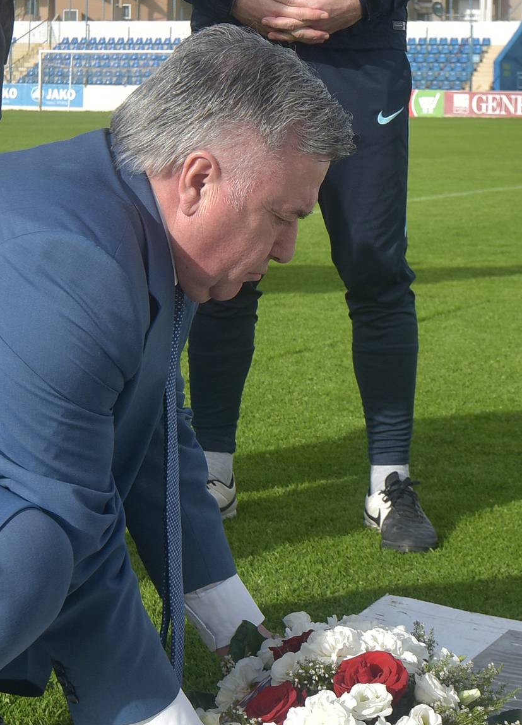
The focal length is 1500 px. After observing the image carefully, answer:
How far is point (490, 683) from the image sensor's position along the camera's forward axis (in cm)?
263

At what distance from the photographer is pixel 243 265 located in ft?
7.66

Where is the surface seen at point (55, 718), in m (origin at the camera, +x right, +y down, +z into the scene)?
(-0.42, 0.72, 3.14)

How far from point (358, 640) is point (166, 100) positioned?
3.24ft

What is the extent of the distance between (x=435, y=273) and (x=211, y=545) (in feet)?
25.3

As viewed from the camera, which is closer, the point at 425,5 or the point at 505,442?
the point at 505,442

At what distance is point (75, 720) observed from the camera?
96.7 inches

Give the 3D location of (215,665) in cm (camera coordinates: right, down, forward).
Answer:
(-10, 66, 336)

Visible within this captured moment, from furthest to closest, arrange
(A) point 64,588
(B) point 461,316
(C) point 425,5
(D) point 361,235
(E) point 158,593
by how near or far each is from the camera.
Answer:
(C) point 425,5 > (B) point 461,316 > (D) point 361,235 > (E) point 158,593 > (A) point 64,588

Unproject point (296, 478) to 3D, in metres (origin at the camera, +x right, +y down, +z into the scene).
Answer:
(0.12, 0.38, 5.01)

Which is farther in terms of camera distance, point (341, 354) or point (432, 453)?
point (341, 354)

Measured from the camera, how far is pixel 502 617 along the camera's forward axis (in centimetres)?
362

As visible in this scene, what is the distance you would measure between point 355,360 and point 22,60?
5505cm

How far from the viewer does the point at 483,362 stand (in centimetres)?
719

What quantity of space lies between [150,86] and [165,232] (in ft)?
0.74

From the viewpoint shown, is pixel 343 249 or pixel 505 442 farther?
pixel 505 442

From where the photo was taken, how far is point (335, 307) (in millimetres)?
8698

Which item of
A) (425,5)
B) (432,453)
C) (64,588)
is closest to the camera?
(64,588)

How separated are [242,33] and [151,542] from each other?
40.9 inches

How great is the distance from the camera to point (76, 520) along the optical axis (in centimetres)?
223

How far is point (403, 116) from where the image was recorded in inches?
167

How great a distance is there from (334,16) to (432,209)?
11.1m

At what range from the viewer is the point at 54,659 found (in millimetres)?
2505
